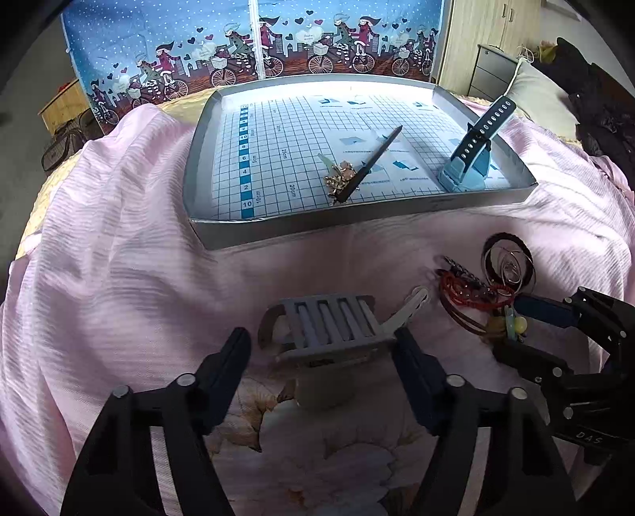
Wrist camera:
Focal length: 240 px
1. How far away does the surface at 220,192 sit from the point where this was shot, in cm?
19.1 centimeters, roughly.
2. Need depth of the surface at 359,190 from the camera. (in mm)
Looks like 194 millimeters.
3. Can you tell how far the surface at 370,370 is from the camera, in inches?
It's 4.8 inches away.
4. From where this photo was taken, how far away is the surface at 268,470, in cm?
Approximately 8.2 centimeters.
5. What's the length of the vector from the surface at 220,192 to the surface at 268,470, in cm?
It's about 20.2 centimeters.
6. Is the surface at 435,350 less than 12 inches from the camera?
yes
